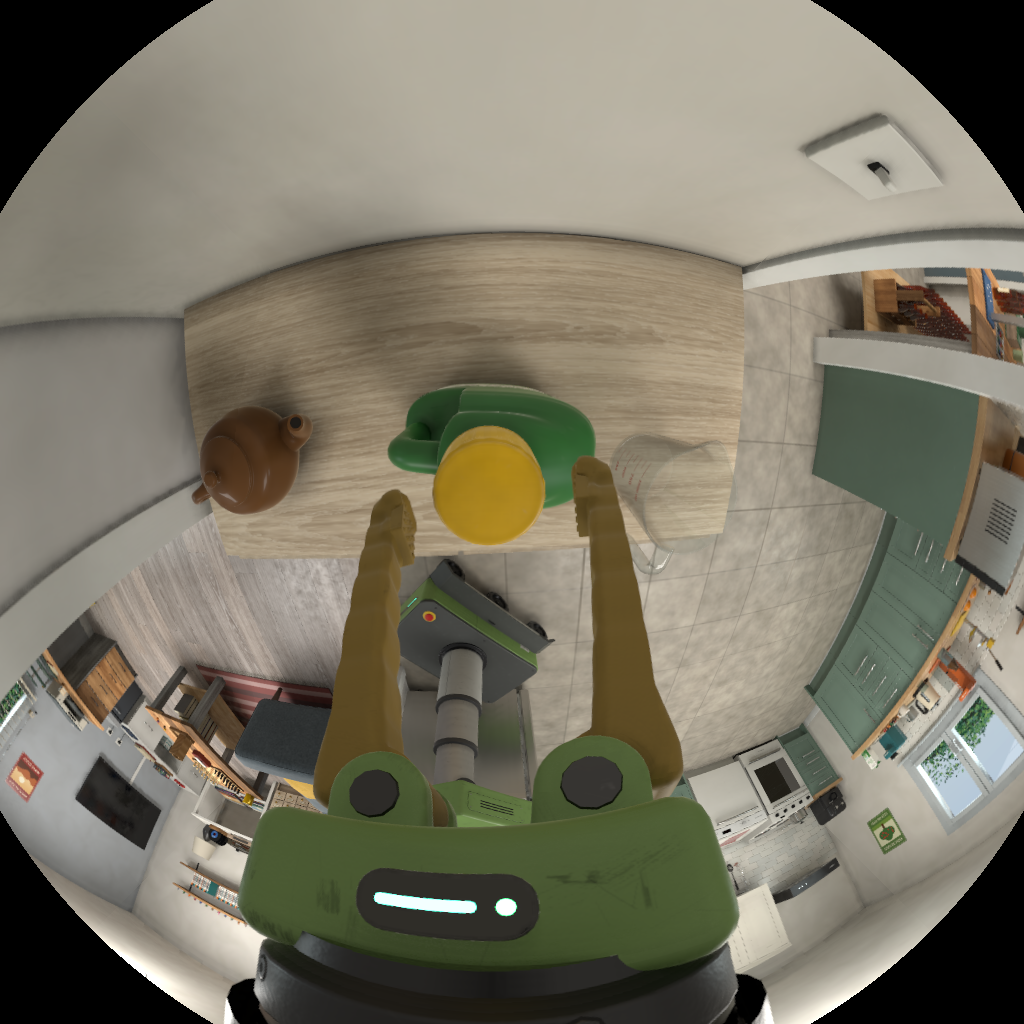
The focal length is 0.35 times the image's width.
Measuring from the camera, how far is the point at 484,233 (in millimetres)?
351

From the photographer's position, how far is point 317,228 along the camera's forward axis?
0.841 feet

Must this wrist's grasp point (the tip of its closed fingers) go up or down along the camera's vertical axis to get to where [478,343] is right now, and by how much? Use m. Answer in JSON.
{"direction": "up", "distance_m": 0.198}

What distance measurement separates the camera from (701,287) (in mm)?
378

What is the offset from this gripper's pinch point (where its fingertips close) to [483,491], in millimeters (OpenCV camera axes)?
(-4, -2, 1)

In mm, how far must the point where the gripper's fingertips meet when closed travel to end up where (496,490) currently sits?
4

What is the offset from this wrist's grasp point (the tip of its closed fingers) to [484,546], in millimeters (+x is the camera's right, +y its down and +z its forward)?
(-29, 57, 334)

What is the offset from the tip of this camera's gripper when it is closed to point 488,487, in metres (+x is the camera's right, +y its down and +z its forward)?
(-0.002, -0.004, 0.001)

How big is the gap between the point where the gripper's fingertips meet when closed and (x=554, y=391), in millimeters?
302

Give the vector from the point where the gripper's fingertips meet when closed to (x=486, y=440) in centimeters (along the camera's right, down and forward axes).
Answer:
(-0.2, -2.6, -0.8)

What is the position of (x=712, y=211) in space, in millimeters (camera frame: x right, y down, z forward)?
(204, -306, 230)

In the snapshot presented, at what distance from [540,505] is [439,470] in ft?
0.173

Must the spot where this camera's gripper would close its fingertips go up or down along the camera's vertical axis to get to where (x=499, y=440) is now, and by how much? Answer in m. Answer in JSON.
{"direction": "up", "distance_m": 0.026}

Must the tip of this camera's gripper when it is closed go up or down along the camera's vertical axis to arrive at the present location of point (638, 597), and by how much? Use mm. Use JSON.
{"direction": "down", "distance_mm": 28}

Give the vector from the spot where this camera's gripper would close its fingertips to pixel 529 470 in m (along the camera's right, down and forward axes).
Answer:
(0.018, -0.012, -0.001)

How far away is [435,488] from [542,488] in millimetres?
53

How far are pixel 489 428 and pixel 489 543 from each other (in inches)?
2.46

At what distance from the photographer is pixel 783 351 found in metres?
1.159

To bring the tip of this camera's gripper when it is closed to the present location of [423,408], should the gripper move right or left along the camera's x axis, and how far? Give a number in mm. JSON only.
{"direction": "left", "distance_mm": 72}

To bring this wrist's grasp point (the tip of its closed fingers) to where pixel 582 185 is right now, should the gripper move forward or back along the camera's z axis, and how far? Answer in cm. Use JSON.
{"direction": "forward", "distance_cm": 5.3}
